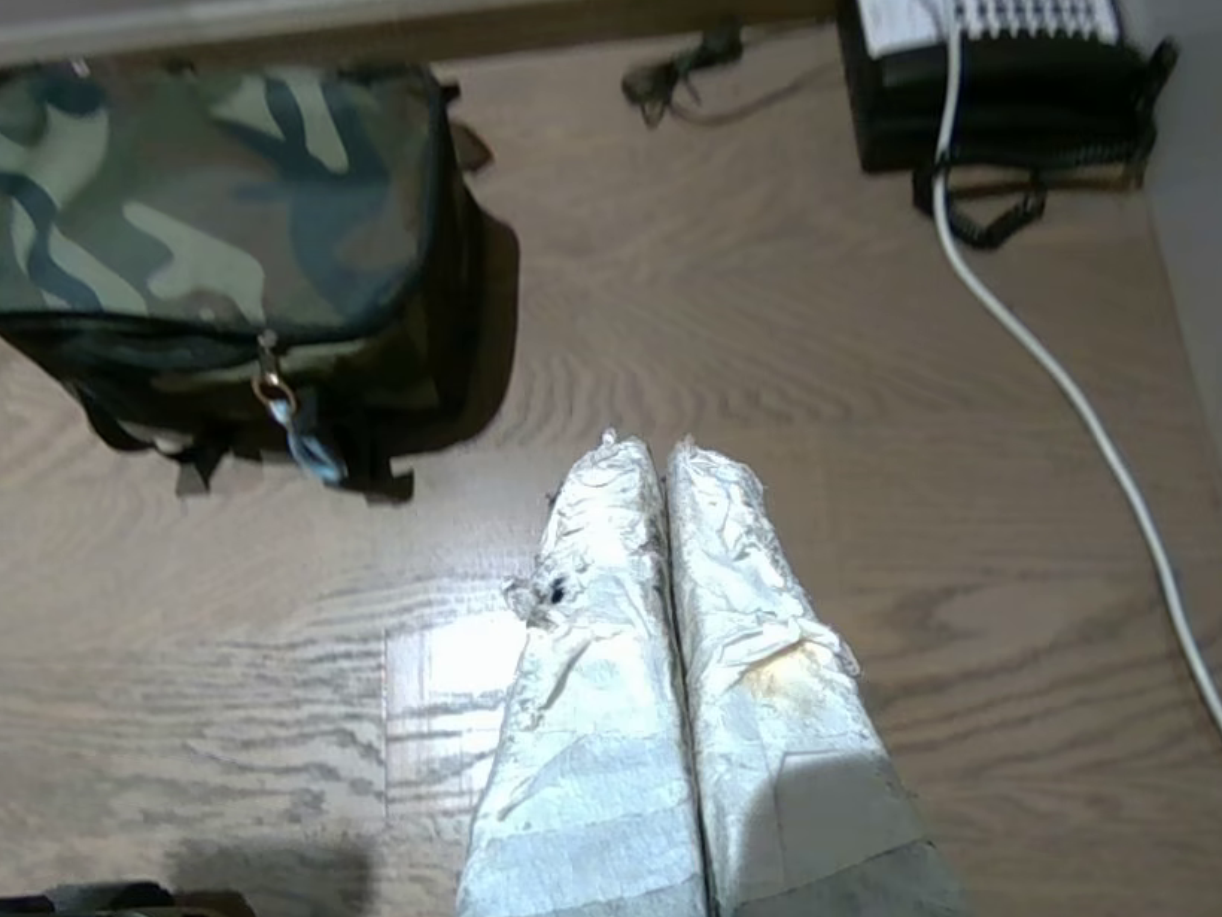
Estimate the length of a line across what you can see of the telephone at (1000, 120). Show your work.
Physical span ≈ 21.6 cm
Opposite edges: (854, 120), (1152, 120)
Apparent span = 1152 - 854 = 298 px
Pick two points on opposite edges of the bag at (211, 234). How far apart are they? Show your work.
Physical span ≈ 28.8 cm
Opposite edges: (198, 479), (221, 72)
Apparent span = √((221 - 198)² + (479 - 72)²) = 408 px
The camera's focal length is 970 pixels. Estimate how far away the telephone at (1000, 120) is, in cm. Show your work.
Depth = focal length × physical span / apparent span = 970 × 21.6 / 298 = 70.3 cm
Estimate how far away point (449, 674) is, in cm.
67.9
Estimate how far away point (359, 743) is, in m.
0.670
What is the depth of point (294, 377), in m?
0.603
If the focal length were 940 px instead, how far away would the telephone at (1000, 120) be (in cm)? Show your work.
Depth = focal length × physical span / apparent span = 940 × 21.6 / 298 = 68.1 cm
